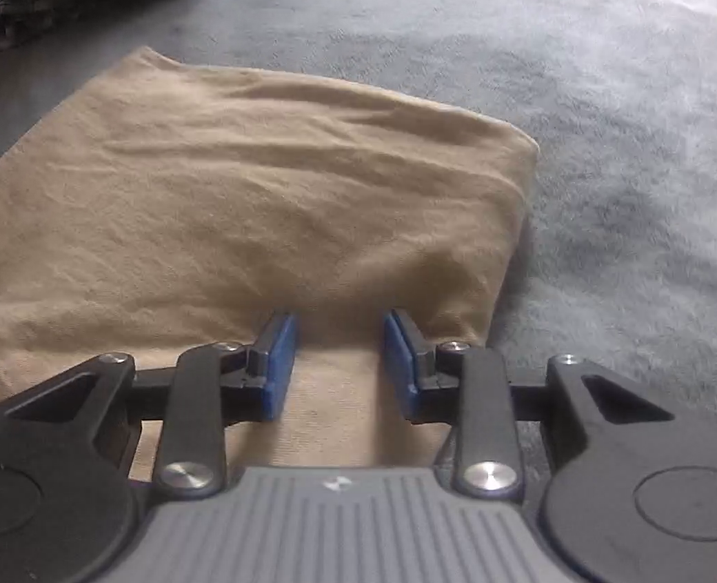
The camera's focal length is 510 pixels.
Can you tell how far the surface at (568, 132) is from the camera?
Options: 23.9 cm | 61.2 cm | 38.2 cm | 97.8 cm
23.9 cm
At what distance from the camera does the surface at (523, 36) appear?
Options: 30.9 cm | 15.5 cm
30.9 cm
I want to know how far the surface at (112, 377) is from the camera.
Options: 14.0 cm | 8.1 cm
8.1 cm
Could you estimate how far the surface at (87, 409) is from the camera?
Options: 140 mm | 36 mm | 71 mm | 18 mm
71 mm
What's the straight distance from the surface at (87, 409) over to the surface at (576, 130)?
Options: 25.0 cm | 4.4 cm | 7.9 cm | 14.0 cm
25.0 cm
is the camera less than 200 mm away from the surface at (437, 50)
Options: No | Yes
No
